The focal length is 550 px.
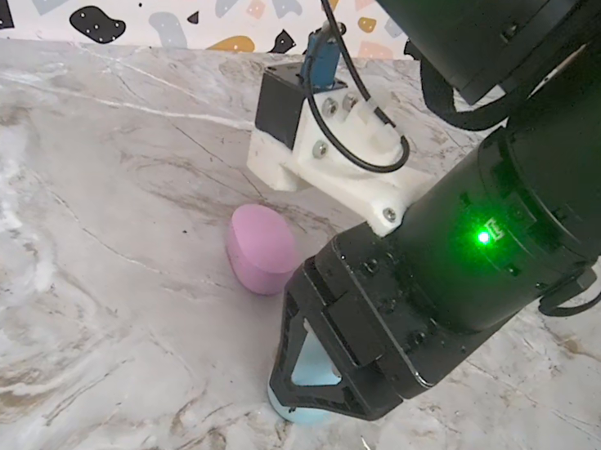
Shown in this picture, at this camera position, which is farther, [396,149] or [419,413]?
[419,413]

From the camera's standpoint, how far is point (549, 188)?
0.604 ft

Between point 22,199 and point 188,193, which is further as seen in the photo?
point 188,193

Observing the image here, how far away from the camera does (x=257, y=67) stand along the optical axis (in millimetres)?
573

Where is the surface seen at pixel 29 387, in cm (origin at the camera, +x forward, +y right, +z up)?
(25.6, -13.6, -7.6)

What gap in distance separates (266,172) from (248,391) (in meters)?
0.11

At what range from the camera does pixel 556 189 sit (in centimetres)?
18.3

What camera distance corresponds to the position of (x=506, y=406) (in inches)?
14.33

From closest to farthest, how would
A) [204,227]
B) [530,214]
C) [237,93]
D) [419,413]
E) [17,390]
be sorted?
[530,214] < [17,390] < [419,413] < [204,227] < [237,93]

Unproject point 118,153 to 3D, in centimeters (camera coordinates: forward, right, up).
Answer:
(40.7, -13.4, 4.5)

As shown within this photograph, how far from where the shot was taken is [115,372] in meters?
0.28

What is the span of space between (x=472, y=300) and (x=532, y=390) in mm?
217

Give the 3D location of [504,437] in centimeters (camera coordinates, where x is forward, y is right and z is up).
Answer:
(34.4, 13.0, -12.8)

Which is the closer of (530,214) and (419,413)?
(530,214)

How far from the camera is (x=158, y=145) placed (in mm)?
430

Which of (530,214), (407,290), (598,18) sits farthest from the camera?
(407,290)

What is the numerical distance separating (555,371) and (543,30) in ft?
1.01

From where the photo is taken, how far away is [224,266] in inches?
14.34

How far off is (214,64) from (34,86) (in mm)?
173

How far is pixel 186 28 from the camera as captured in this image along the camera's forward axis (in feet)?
1.89

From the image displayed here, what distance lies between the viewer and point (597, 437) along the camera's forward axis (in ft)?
1.23

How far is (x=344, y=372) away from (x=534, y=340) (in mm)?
251

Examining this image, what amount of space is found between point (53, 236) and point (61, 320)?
0.204 feet
